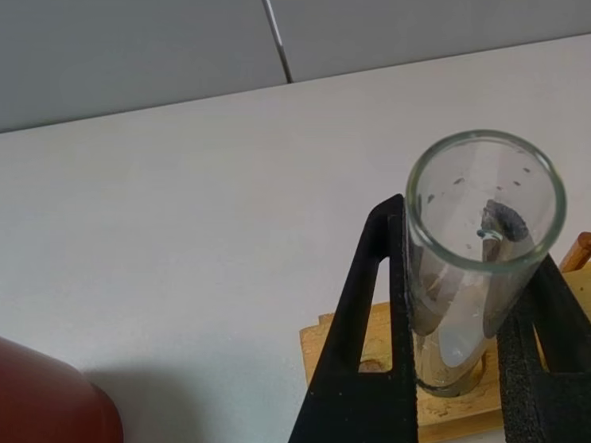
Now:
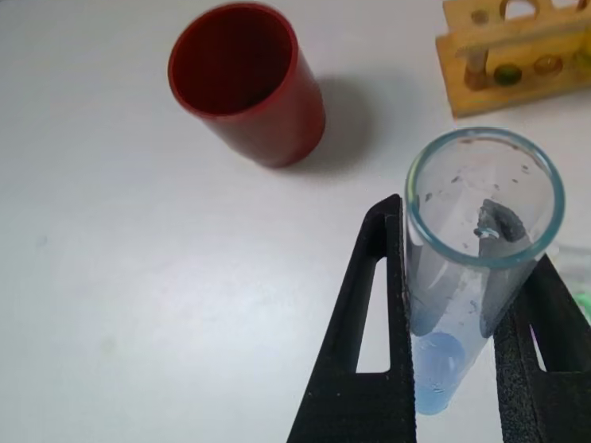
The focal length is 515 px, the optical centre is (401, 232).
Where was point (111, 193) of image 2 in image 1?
out of view
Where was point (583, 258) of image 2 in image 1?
out of view
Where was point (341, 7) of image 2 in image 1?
[186, 241]
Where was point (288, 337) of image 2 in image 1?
out of view
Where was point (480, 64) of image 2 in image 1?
hidden
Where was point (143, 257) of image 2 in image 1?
out of view
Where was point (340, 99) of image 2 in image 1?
[159, 405]
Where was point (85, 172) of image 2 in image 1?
out of view
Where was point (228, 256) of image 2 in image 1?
out of view
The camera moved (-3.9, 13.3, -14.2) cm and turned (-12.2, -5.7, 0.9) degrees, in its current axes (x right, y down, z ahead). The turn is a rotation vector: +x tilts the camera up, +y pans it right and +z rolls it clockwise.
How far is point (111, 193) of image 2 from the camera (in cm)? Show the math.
Match in image 1: out of view, so can't triangulate
Depth by eye ≈ 40.1 cm
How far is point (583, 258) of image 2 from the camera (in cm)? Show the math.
Match in image 1: out of view, so can't triangulate
Depth by eye ≈ 34.0 cm
